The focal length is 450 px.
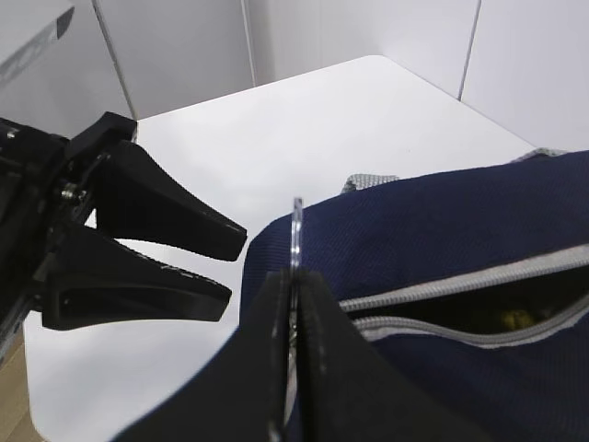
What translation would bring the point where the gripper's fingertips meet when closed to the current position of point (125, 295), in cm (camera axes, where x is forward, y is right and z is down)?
(7.4, -7.2, 1.4)

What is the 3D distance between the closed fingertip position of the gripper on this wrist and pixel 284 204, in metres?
0.404

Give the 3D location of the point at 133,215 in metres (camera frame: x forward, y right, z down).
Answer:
(0.232, -0.083, 0.006)

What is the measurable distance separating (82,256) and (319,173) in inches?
15.87

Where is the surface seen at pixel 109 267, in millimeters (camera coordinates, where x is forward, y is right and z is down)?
(185, -76, 26)

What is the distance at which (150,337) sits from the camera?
1.316 feet

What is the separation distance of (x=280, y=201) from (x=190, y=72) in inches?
34.82

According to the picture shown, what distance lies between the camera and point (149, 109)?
125.6cm

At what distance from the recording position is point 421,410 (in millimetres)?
62

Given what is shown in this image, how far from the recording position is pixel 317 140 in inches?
24.46

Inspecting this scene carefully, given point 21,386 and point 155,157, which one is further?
point 21,386

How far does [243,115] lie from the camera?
0.682m

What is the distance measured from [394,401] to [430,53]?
28.79 inches

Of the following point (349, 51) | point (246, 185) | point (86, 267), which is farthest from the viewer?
point (349, 51)

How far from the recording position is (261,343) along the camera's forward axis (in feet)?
0.269

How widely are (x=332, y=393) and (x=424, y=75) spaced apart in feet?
2.449

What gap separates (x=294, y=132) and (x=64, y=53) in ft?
2.313

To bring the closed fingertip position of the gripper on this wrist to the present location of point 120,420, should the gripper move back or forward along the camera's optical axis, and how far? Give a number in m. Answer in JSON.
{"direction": "forward", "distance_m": 0.228}

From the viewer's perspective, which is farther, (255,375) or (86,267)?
(86,267)

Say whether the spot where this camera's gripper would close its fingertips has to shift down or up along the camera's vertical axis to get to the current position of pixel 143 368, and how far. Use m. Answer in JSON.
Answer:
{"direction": "down", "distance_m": 0.112}

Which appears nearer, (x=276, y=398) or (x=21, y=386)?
(x=276, y=398)

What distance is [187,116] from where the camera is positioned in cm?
68.8

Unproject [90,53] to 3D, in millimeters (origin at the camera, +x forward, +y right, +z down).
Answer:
(1078, -488, -356)

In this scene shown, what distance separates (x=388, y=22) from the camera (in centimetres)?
79.0

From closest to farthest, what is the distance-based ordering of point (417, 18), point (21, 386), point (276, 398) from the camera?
1. point (276, 398)
2. point (417, 18)
3. point (21, 386)

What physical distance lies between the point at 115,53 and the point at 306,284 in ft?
3.861

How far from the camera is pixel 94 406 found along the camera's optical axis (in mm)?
358
